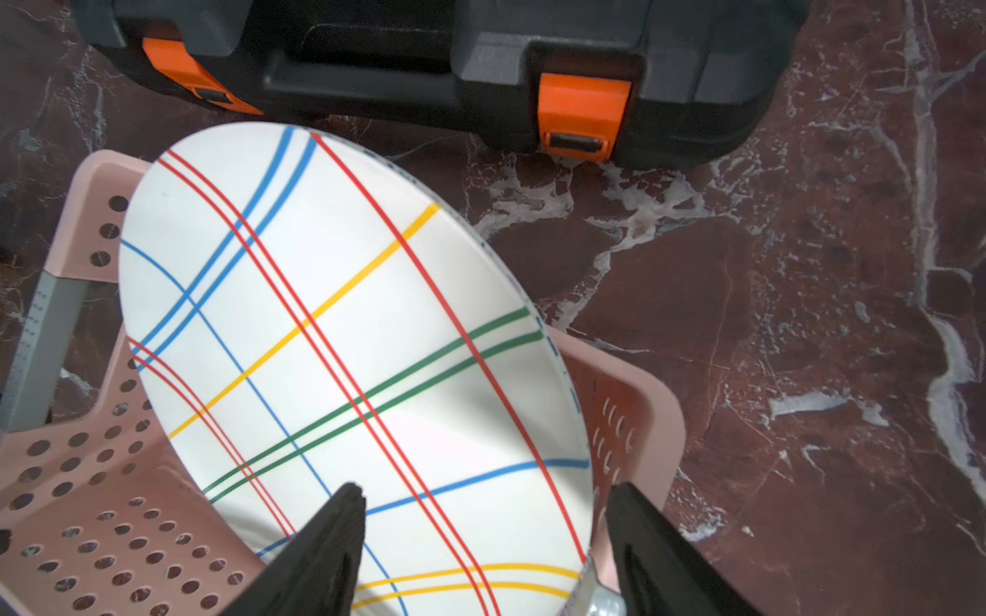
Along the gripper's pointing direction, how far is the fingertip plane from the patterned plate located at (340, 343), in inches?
2 inches
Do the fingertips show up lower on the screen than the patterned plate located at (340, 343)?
yes
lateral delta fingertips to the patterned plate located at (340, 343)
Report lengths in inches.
2 inches left
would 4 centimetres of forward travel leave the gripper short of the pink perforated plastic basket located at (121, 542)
yes
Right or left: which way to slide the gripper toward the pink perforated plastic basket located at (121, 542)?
left
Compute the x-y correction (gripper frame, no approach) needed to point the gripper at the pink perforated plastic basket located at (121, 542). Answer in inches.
9 inches left; 5 inches down
